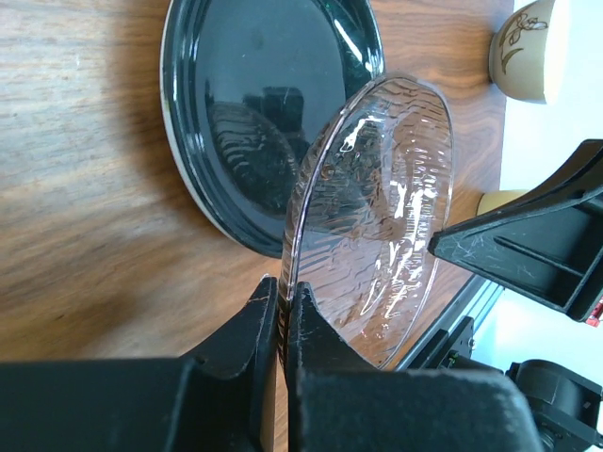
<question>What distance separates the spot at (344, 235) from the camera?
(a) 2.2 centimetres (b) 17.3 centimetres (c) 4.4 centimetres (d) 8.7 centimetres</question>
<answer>b</answer>
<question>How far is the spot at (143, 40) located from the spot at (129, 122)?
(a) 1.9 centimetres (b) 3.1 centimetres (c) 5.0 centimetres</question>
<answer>b</answer>
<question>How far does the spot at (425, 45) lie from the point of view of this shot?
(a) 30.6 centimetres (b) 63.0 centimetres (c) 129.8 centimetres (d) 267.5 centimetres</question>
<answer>a</answer>
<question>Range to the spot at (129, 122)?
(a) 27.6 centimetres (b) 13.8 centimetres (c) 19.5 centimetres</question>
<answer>b</answer>
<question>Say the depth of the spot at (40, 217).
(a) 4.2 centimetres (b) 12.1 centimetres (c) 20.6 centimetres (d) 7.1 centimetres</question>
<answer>b</answer>
